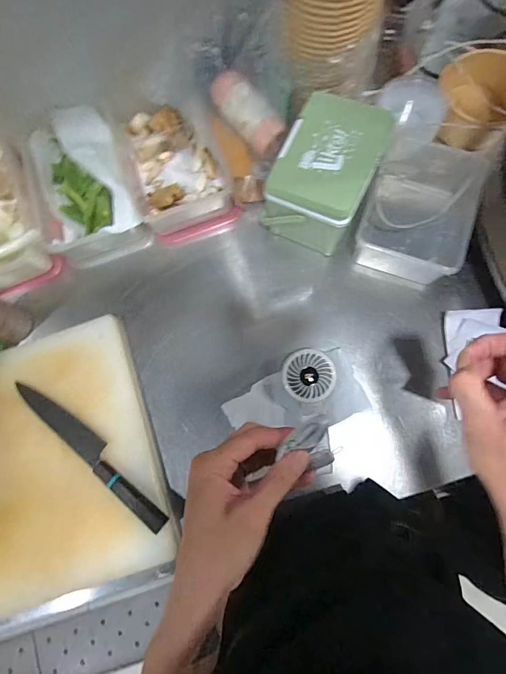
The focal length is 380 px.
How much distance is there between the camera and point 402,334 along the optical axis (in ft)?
1.989

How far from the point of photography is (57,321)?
0.634m

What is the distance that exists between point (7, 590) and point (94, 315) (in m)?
0.448

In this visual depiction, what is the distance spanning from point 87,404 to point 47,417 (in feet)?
0.223

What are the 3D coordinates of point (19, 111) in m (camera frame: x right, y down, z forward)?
(-0.385, -0.372, 0.624)

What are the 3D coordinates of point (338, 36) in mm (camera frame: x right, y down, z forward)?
(117, -412, 518)

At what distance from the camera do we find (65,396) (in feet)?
1.994

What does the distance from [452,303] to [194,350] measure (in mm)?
429

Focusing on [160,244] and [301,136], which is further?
[160,244]

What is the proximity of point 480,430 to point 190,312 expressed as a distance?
470 millimetres

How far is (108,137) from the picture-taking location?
2.103ft

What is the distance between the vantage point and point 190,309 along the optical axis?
648 mm

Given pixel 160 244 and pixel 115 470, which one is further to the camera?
pixel 160 244

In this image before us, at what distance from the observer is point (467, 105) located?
0.678 meters

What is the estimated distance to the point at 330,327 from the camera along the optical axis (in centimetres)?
63.2

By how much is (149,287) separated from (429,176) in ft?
1.693

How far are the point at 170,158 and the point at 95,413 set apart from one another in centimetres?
46.1

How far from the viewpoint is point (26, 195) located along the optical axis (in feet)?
2.073

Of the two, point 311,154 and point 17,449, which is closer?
point 311,154

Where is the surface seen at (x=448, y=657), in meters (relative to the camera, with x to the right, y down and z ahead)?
(0.193, 0.315, 0.372)

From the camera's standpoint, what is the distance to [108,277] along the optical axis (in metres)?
0.638
